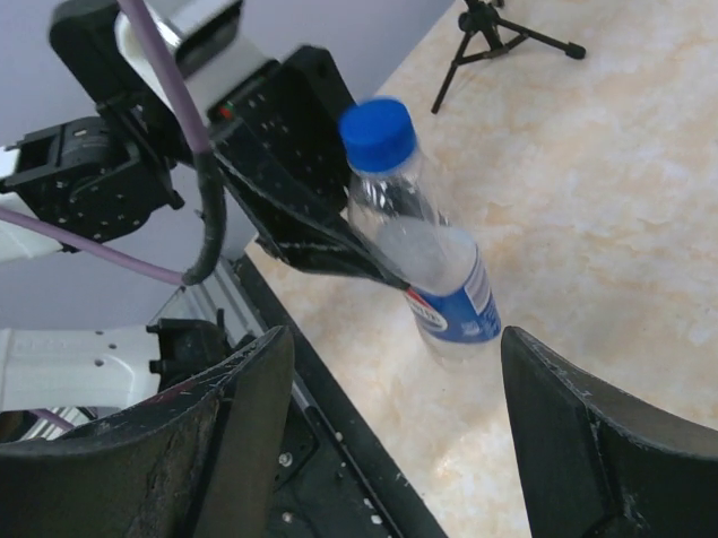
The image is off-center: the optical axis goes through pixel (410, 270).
vector from the fingertips to the bottle, camera axes (x forward, y left, z up), in centimeters?
[7.4, 0.2, 4.5]
